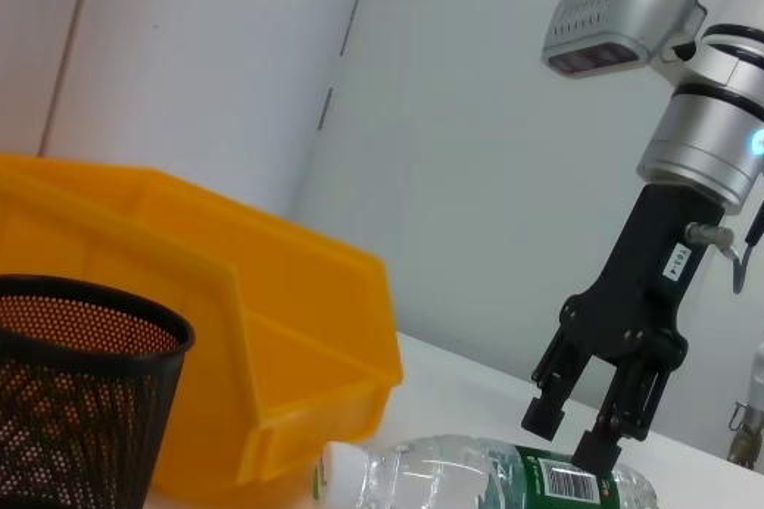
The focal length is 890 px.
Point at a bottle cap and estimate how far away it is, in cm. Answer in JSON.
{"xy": [342, 462], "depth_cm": 42.5}
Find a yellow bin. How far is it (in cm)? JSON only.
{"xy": [293, 359], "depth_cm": 53.2}
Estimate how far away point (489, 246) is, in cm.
86.5
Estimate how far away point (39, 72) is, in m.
0.501
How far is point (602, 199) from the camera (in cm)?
82.7
